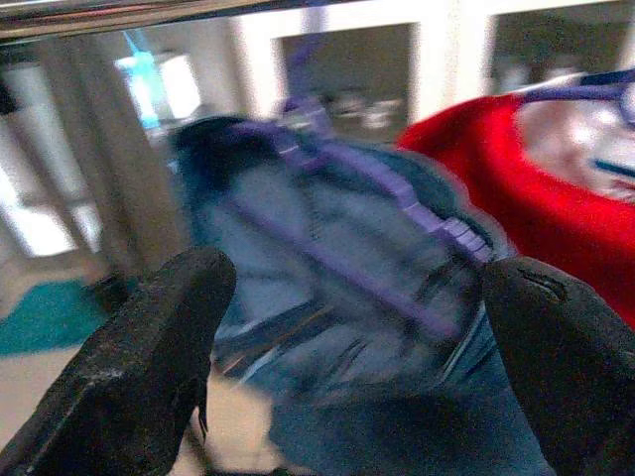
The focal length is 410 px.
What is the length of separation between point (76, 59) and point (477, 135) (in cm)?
100.2

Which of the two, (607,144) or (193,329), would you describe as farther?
(607,144)

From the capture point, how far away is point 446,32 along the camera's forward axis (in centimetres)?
67.3

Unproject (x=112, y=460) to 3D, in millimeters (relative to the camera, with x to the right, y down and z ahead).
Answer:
(-32, 33, 61)

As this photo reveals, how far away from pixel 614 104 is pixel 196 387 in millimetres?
320

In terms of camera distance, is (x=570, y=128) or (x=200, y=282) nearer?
(x=200, y=282)

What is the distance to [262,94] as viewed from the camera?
74.3cm

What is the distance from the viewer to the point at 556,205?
0.741 ft

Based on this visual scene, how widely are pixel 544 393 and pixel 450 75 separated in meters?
0.739

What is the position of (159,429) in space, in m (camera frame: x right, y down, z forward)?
(-0.027, 0.031, 0.066)

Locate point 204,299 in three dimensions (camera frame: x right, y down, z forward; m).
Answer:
(-0.024, 0.012, 0.083)

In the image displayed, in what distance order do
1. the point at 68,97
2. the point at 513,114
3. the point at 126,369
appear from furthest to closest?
the point at 68,97 → the point at 513,114 → the point at 126,369

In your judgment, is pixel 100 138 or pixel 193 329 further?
pixel 100 138

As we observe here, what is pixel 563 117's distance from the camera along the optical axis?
292 millimetres

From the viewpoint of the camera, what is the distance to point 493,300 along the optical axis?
9.5 cm

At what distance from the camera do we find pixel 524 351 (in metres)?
0.084

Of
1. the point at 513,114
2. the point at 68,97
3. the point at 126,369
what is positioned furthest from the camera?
the point at 68,97

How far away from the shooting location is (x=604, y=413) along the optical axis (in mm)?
63

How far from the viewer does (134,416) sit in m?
0.062

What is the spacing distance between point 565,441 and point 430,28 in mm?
731

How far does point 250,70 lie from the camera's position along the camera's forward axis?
0.716 m

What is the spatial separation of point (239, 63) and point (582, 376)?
29.37 inches
